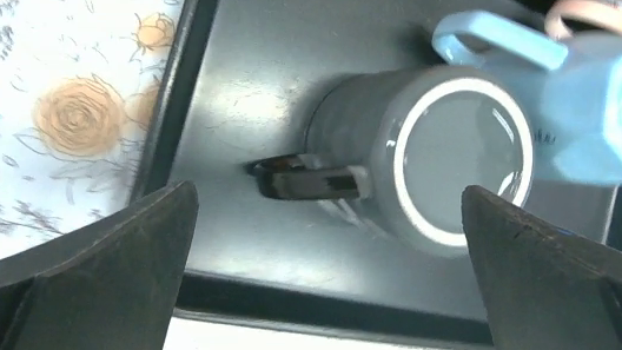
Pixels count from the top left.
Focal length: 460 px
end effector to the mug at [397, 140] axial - 3.6 centimeters
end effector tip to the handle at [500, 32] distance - 13.4 centimeters
